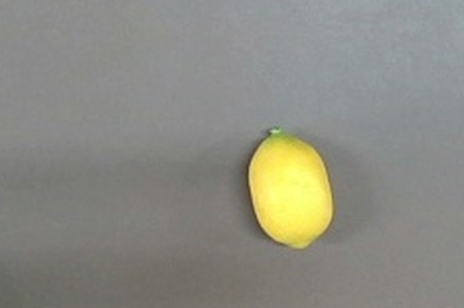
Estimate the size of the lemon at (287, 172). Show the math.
True span ≈ 8.8 cm
Edges: (280, 132), (300, 246)
Span in pixels = sqrt((300 - 280)^2 + (246 - 132)^2) = 116 px
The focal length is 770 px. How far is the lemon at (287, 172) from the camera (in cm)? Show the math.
Distance from the camera = focal length * true span / span in pixels = 770 * 8.8 / 116 = 58.4 cm
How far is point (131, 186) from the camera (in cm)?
62.0
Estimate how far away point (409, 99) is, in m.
0.610
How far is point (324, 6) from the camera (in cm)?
60.2
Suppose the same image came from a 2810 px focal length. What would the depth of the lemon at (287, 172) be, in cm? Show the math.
Distance from the camera = focal length * true span / span in pixels = 2810 * 8.8 / 116 = 213.2 cm
